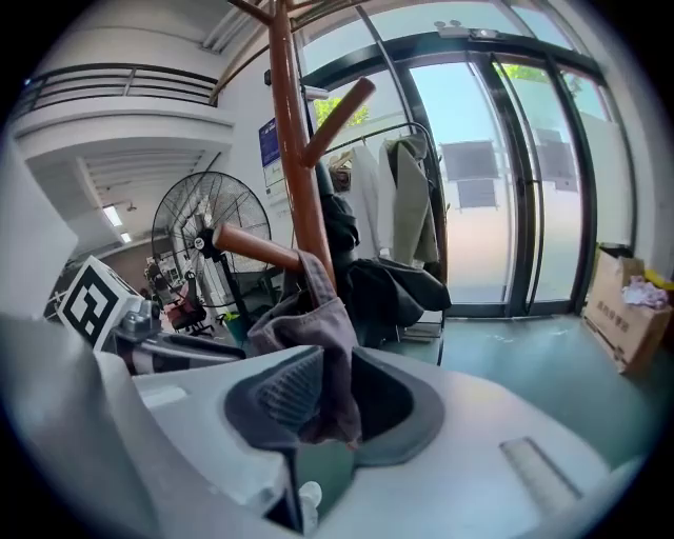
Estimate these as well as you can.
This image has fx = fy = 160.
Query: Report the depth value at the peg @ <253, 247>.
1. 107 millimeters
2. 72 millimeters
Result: 1. 107 millimeters
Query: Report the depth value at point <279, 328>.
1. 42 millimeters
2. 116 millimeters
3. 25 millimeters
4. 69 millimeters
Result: 2. 116 millimeters
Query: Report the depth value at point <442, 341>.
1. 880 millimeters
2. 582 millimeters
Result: 1. 880 millimeters
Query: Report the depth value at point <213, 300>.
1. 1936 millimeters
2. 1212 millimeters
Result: 1. 1936 millimeters
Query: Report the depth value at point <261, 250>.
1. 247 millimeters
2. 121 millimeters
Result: 2. 121 millimeters
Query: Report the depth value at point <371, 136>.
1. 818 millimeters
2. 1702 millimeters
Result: 1. 818 millimeters
